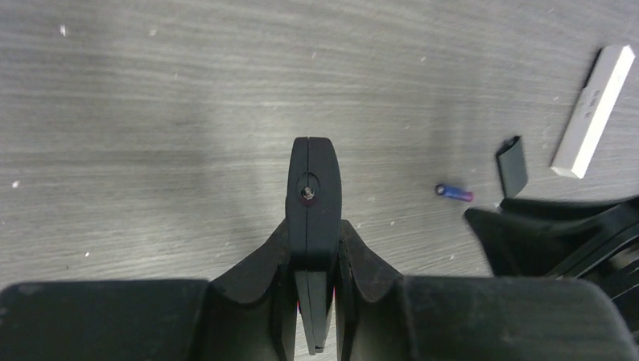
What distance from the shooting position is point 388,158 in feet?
0.880

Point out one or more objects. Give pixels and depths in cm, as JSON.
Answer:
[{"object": "remote", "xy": [594, 111], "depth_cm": 38.0}]

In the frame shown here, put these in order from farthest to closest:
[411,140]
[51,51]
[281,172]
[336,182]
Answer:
[411,140] → [281,172] → [51,51] → [336,182]

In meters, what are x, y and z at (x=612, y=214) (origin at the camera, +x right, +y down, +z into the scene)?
(0.155, 0.018, 0.181)

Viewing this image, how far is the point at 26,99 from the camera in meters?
0.153

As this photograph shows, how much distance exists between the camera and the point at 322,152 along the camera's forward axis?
8.9 centimetres

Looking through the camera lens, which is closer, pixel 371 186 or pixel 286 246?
pixel 286 246

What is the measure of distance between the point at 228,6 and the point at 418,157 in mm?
179

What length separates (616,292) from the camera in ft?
0.604

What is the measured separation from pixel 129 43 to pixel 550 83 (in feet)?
1.282

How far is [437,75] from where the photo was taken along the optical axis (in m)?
0.277

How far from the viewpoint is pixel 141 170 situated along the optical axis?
18.2 centimetres

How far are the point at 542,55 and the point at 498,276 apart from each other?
23.2 cm

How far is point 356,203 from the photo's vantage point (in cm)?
26.1

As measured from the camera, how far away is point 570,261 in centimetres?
19.9

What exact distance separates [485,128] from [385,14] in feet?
0.499

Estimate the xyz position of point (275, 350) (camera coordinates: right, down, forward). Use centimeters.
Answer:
(-0.8, 3.3, 6.6)

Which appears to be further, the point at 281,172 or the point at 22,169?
the point at 281,172
